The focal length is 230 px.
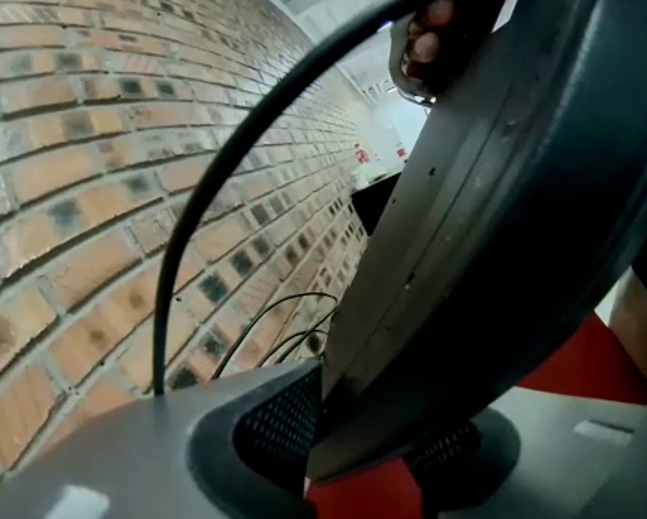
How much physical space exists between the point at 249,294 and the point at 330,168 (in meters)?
0.762

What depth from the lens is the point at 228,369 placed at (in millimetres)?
318

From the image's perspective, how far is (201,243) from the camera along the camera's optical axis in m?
0.349

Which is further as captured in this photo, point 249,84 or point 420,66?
point 249,84

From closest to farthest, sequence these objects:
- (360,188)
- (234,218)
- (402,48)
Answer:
(402,48), (234,218), (360,188)

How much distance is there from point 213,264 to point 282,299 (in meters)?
0.165

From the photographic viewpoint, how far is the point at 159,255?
0.285 m

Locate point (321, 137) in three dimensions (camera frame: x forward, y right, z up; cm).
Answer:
(100.3, -2.2, 58.4)

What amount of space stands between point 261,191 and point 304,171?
0.283 metres

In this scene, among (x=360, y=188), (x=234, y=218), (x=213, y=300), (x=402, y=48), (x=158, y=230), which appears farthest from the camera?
(x=360, y=188)

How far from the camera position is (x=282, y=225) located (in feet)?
1.814

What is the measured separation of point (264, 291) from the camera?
438 millimetres

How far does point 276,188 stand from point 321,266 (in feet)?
0.819

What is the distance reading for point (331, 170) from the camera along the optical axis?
993 mm

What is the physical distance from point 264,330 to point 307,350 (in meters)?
0.127

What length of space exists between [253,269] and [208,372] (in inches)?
7.90

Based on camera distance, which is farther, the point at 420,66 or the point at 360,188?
the point at 360,188

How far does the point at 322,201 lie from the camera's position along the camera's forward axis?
80.3 centimetres

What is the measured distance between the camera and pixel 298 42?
1244 millimetres

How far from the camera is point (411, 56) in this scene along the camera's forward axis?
0.317ft

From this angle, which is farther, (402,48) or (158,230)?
(158,230)

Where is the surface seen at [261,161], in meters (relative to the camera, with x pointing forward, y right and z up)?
(0.549, -0.163, 0.249)

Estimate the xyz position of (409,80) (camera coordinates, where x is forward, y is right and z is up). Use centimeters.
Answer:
(11.3, 5.1, 11.4)
